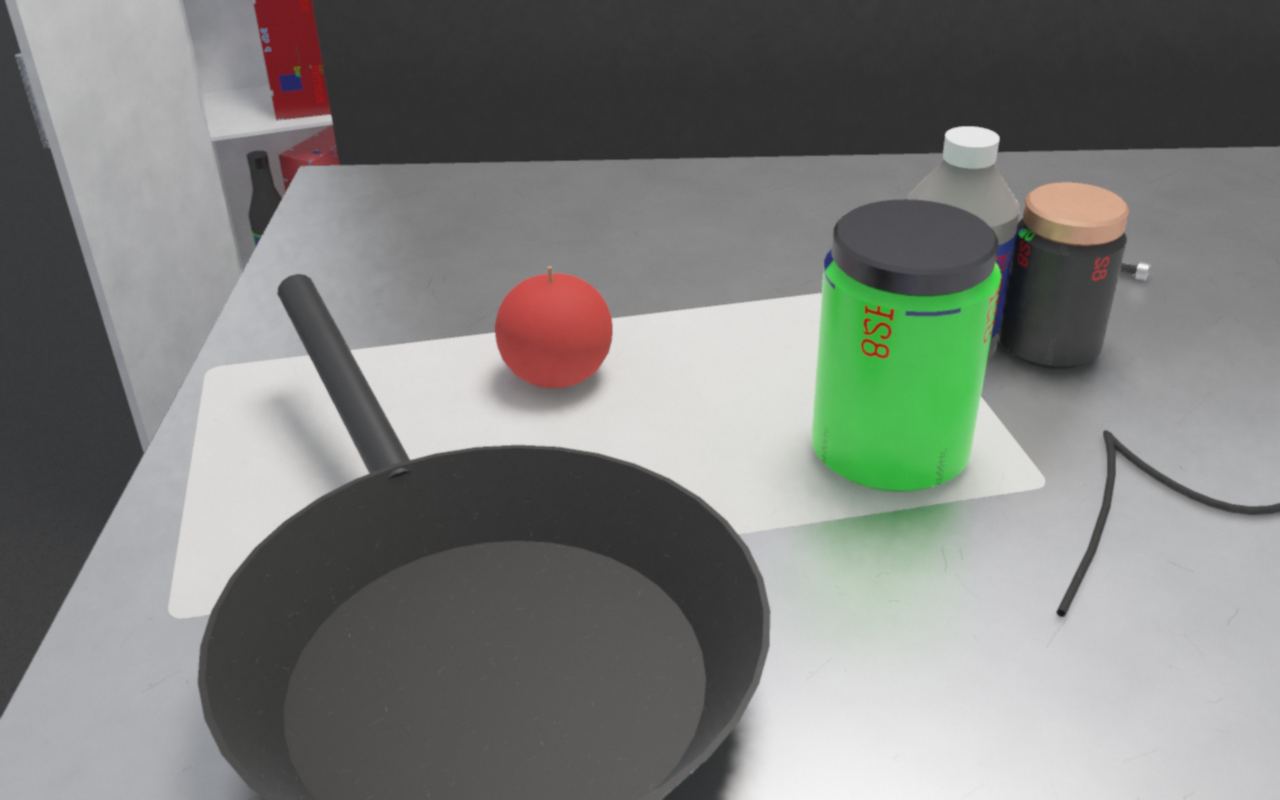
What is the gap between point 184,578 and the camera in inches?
24.12

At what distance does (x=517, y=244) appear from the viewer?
0.91m

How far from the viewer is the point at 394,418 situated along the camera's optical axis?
72.4cm

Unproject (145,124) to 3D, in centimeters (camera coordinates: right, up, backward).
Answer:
(-63.2, 35.2, -157.2)

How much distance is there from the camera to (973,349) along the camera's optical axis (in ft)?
2.01

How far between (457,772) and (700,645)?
4.88 inches

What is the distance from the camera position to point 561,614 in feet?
1.91

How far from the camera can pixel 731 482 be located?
66.8 centimetres

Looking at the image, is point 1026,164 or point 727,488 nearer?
point 727,488

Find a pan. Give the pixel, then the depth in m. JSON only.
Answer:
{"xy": [479, 622], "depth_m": 0.578}

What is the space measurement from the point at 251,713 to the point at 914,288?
35.3cm

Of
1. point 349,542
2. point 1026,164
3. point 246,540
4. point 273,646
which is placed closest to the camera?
point 273,646

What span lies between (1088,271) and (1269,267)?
0.23 m

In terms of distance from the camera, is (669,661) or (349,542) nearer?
(669,661)

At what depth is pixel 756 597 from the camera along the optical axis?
0.53 metres

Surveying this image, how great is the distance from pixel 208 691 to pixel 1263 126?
1.12 m

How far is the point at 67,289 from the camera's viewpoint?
2.54 m

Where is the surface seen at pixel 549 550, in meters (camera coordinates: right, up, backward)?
(-0.046, -0.076, -0.619)
